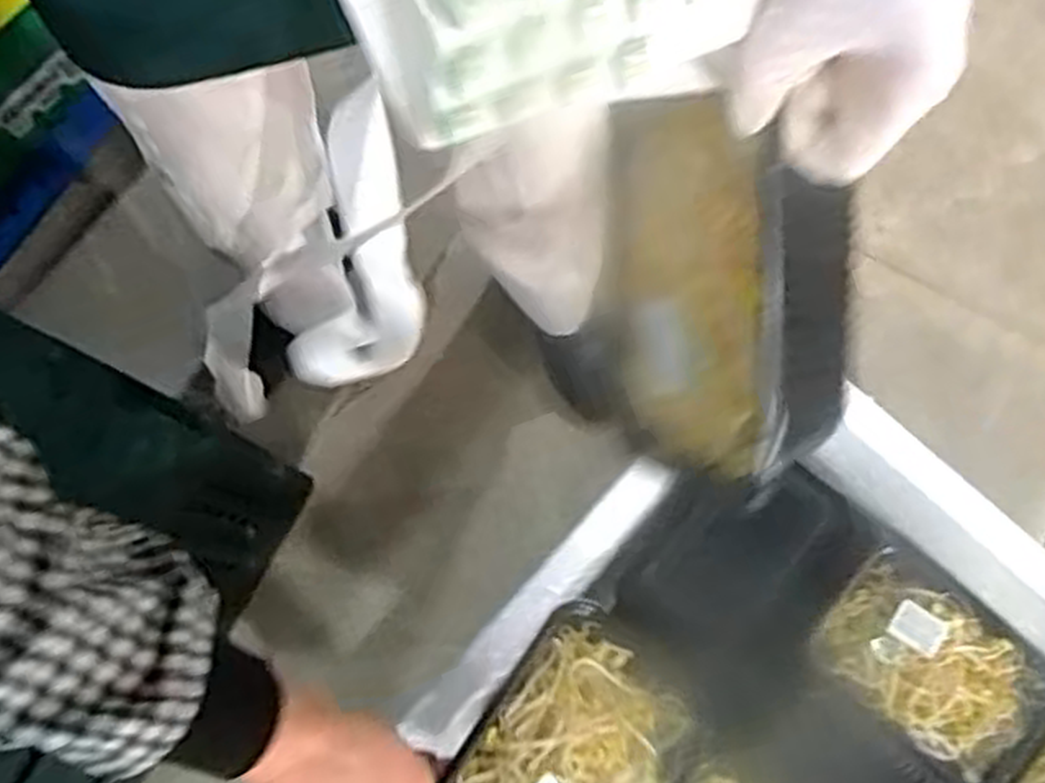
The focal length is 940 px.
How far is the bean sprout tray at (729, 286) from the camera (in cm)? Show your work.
Edge pixels: (717, 94), (698, 469)
True size ≈ 16.6 cm
Size in pixels = √((717 − 698)² + (469 − 94)²) = 375 px
Depth = focal length × true size ÷ size in pixels = 940 × 16.6 ÷ 375 = 41.6 cm
